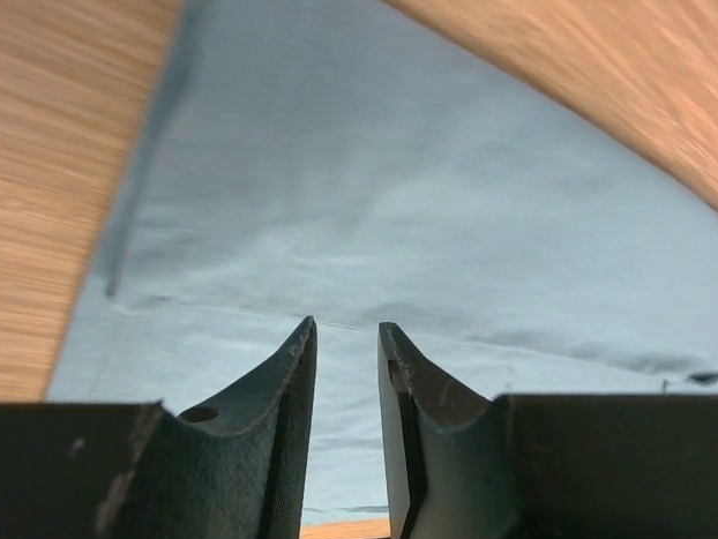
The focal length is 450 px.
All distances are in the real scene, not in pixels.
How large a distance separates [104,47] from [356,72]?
0.067m

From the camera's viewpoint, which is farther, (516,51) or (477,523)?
(516,51)

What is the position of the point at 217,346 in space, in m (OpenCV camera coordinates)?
(-0.064, 0.035, 0.204)

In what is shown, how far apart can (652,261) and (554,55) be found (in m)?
0.147

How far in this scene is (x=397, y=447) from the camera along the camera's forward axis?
8.1 centimetres

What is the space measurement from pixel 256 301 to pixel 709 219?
22.5cm

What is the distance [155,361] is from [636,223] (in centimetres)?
23.2

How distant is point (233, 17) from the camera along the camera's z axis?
115 mm

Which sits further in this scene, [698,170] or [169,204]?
[698,170]

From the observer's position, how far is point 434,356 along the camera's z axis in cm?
25.4

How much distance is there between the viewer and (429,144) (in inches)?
6.22

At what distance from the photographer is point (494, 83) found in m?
0.147

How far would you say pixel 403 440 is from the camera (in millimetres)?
73

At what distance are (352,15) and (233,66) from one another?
0.116ft

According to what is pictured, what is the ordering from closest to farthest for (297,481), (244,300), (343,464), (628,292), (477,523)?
(477,523) < (297,481) < (244,300) < (628,292) < (343,464)

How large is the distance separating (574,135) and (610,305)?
0.134 m

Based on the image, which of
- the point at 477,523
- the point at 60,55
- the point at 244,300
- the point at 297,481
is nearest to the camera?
the point at 477,523

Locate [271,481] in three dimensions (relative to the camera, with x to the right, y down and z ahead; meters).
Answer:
(-0.012, 0.029, 0.061)

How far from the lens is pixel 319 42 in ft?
0.411

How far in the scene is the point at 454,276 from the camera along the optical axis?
209 mm

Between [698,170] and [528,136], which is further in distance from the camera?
[698,170]

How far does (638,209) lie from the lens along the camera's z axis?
208 mm

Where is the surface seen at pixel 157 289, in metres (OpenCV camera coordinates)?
(-0.077, 0.007, 0.172)
